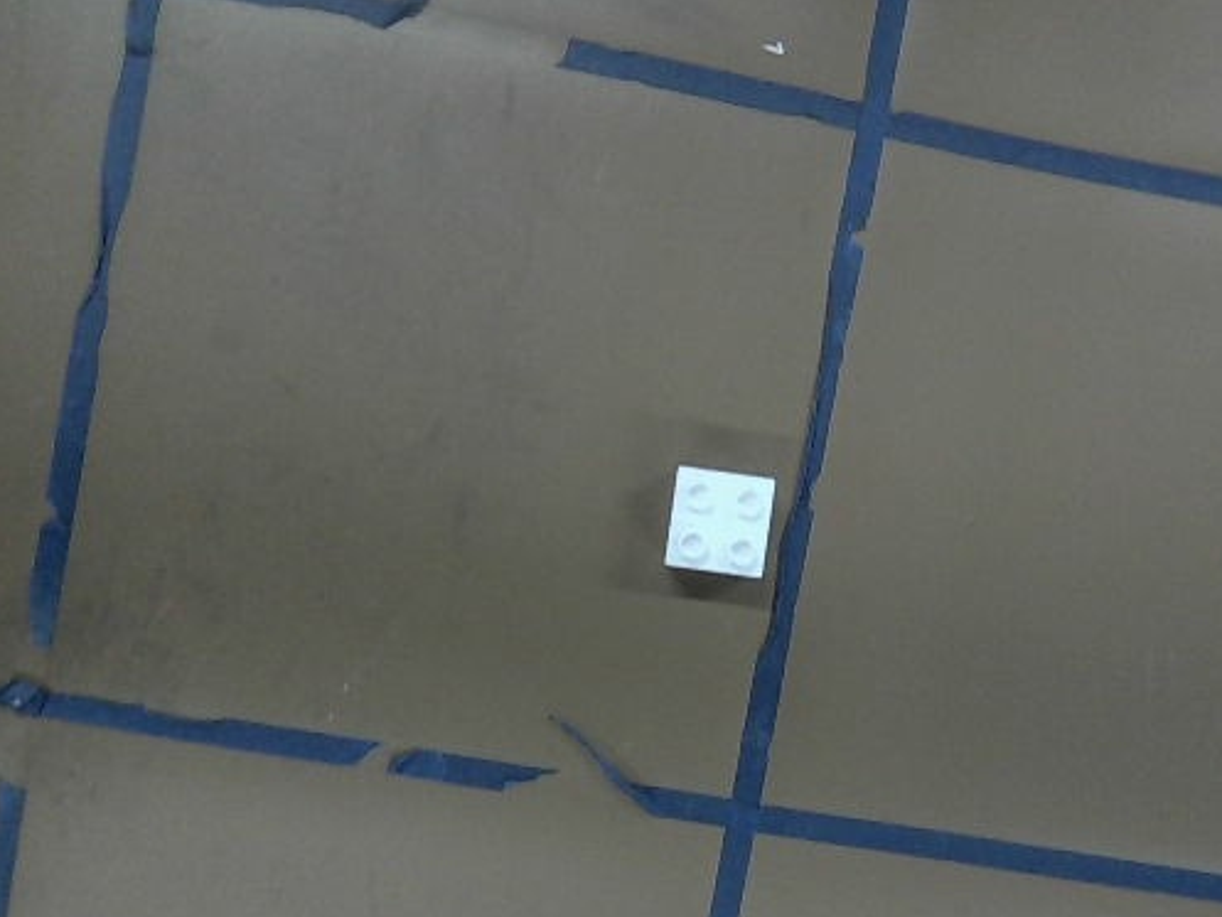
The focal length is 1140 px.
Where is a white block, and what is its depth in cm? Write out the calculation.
Position in the image: (724, 510)
Edges: (714, 570), (726, 473)
Size in the image = √((726 − 714)² + (570 − 473)²) = 98 px
Real size ≈ 3.1 cm
Depth = focal length × real size / size in the image = 1140 × 3.1 / 98 = 36.1 cm
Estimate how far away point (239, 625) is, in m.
0.38
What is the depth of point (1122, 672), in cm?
39.5
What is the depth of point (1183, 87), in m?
0.39
